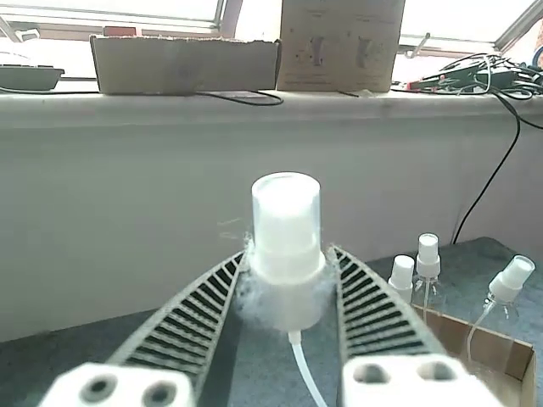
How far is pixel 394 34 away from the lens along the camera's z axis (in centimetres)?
48.3

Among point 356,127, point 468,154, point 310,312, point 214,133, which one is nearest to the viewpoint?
point 310,312

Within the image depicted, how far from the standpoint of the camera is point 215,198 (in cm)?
48.7

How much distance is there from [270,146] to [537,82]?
45.7 centimetres

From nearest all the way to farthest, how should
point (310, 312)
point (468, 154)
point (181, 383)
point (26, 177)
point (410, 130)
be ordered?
point (181, 383) < point (310, 312) < point (26, 177) < point (410, 130) < point (468, 154)

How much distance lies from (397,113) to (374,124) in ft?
0.226

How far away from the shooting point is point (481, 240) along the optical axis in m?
0.756

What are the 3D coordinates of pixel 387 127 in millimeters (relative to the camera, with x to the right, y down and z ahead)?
(172, -111, 570)

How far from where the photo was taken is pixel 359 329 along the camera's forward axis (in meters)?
0.093

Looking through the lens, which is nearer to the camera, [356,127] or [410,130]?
[356,127]

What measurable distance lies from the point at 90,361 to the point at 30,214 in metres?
0.170

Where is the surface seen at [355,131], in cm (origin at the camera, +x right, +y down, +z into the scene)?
(11.9, -10.1, 54.7)

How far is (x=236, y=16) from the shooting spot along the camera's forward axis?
615mm

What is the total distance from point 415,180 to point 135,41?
1.548 ft

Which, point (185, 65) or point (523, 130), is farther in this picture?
point (523, 130)

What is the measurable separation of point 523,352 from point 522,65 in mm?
447

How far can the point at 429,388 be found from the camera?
0.233 ft

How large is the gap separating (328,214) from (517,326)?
285 millimetres

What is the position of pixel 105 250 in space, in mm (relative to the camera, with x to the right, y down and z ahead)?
(-193, 56, 447)

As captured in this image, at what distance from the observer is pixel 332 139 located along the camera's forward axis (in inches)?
21.04

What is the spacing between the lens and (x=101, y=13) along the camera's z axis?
567mm

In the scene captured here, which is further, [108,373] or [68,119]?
[68,119]

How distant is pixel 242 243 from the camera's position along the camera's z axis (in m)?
0.526
